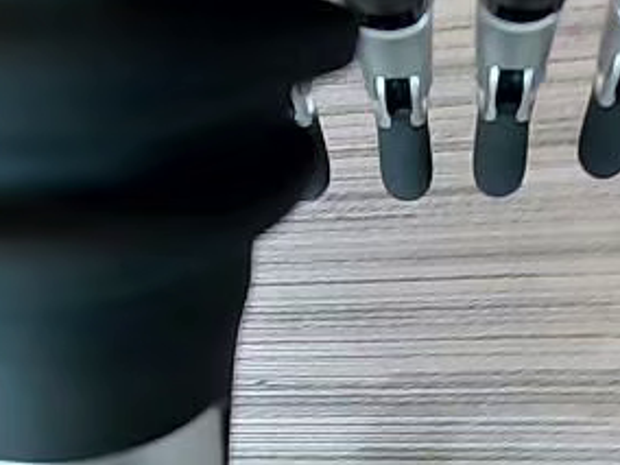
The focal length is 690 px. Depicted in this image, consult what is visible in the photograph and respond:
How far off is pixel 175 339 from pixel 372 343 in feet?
1.807

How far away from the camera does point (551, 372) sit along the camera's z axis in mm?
562

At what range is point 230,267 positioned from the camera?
73 mm

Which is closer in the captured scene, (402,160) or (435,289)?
(402,160)

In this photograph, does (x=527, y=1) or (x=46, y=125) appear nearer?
(x=46, y=125)

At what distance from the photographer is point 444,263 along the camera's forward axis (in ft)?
2.048

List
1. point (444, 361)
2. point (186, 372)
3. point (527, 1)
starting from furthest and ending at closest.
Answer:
point (444, 361) > point (527, 1) > point (186, 372)

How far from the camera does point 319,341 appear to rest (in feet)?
2.047

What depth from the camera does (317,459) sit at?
582mm

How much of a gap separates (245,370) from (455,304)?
203 mm

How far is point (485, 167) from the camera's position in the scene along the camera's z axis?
0.183m

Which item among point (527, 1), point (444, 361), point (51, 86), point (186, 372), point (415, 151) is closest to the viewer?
point (51, 86)

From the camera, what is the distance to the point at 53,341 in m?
0.066

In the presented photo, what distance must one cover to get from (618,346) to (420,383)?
17.2cm

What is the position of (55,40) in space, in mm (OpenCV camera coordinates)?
(-18, -14, 54)

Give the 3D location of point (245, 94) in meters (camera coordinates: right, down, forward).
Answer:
(-0.005, -0.012, 0.063)

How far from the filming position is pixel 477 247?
24.50 inches

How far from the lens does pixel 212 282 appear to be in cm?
7.2

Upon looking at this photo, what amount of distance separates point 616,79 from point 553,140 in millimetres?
525

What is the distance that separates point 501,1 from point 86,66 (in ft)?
0.301

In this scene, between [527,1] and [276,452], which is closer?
[527,1]

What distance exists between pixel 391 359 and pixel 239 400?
0.479 ft

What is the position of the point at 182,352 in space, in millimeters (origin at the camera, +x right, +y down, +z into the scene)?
(-14, 13, 74)
